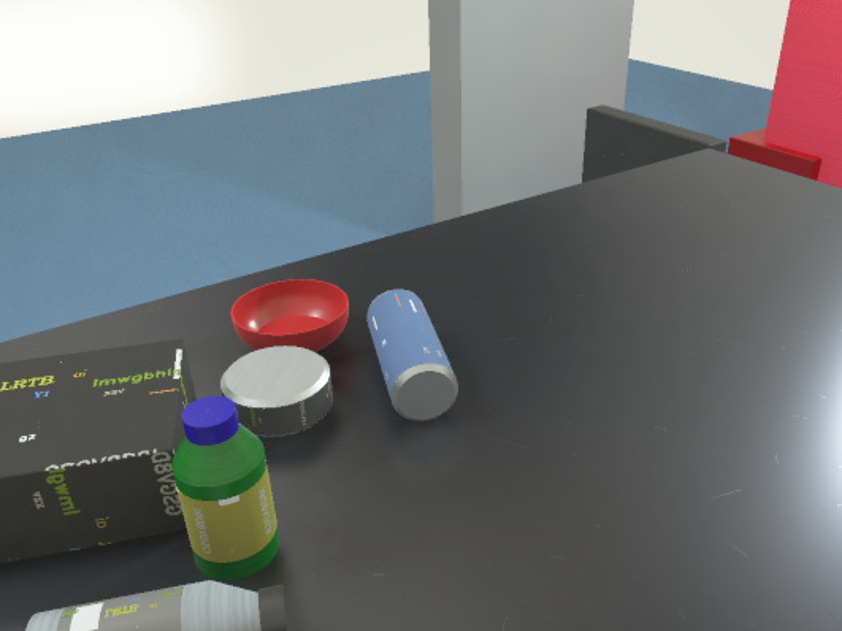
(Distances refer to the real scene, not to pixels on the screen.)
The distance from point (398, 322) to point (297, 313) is 0.152 m.
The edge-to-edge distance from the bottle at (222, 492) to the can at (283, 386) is 0.081 m.
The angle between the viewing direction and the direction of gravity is 61°.
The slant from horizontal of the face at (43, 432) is 0°.
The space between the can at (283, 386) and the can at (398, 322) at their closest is 0.041 m.
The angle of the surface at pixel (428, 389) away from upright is 0°.
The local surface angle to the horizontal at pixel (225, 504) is 90°.
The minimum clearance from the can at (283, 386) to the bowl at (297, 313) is 0.011 m.
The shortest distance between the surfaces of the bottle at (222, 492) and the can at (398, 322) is 0.128 m.
